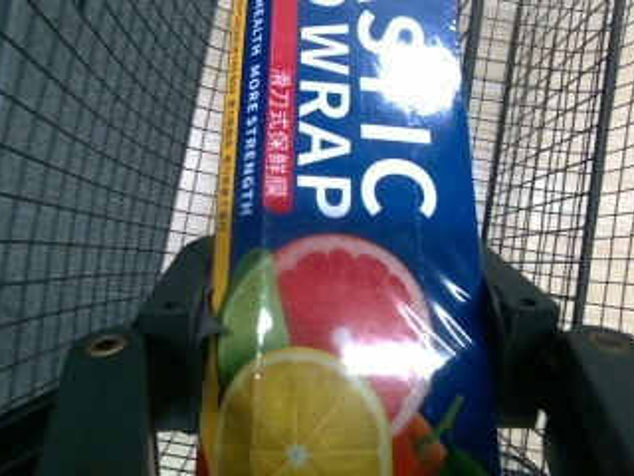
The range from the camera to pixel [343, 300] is 7.7 centimeters.
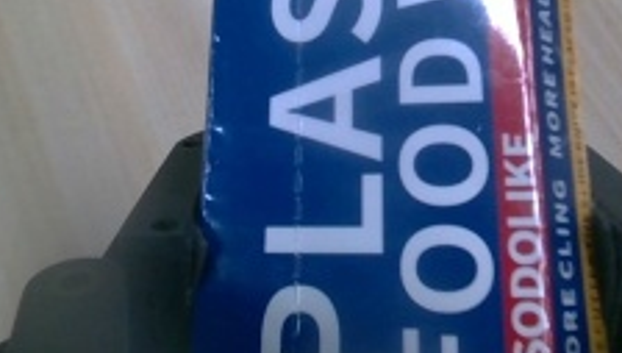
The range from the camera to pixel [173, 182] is 8.6 centimeters.
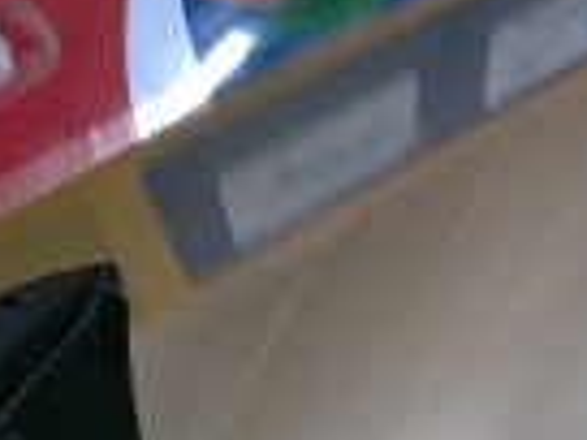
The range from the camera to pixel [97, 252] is 15.1 centimeters.
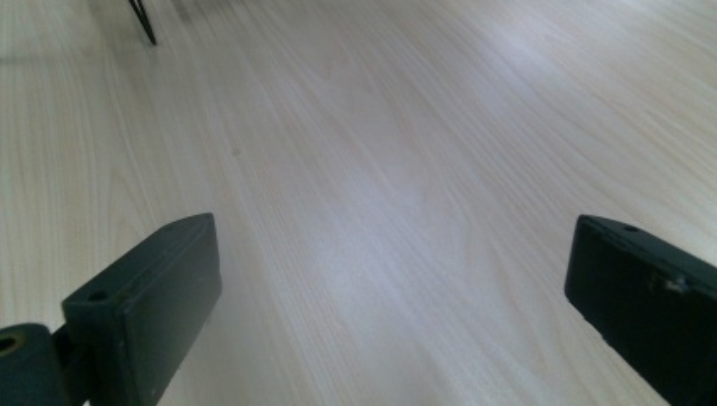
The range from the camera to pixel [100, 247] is 21.8 centimeters.
